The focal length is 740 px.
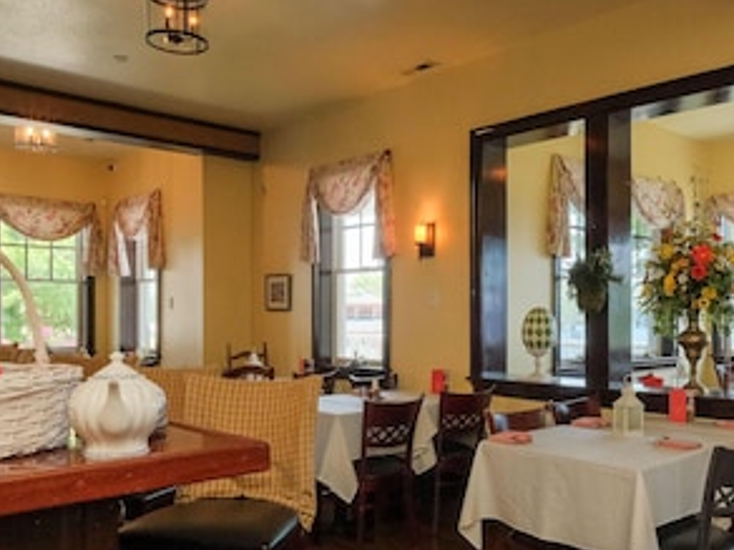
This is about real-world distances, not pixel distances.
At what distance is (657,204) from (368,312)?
120 inches

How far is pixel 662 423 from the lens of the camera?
3.51 metres

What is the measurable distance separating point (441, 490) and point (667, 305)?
6.43ft

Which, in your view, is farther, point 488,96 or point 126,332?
point 126,332

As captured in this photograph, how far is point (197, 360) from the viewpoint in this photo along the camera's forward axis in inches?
287

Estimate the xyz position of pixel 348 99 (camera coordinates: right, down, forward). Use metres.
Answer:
(-0.10, -1.41, 6.21)

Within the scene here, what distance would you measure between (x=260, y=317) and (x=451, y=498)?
10.3ft

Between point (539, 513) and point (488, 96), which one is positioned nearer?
point (539, 513)

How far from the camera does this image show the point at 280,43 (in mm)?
5019

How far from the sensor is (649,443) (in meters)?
2.91

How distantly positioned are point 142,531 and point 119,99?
5129mm

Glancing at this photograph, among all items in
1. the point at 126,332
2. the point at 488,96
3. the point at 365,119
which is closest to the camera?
the point at 488,96

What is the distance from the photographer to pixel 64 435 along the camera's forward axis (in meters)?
1.48

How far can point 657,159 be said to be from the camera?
710 cm

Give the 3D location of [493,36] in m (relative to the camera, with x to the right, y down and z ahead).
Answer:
(0.83, -1.50, 4.69)

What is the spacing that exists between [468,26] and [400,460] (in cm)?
266

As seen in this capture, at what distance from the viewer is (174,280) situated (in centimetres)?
779

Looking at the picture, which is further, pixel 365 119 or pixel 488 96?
pixel 365 119

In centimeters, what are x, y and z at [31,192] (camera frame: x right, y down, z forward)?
(-346, -84, 868)

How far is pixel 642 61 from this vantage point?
13.2 feet

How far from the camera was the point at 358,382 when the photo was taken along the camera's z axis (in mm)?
5761

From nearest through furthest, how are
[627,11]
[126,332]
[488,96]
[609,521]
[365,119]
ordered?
[609,521] < [627,11] < [488,96] < [365,119] < [126,332]

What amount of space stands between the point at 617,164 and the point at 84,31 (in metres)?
3.33
